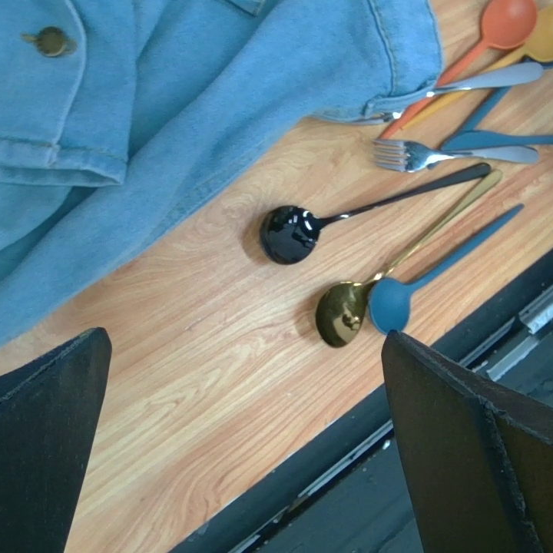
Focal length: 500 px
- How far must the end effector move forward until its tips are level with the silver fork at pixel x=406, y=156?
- Approx. 0.231 m
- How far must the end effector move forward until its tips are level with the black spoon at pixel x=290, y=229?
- Approx. 0.152 m
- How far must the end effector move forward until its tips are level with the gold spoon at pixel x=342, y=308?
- Approx. 0.123 m
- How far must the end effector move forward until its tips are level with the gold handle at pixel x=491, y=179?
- Approx. 0.240 m
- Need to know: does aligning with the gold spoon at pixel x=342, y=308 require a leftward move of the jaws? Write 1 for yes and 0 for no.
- 0
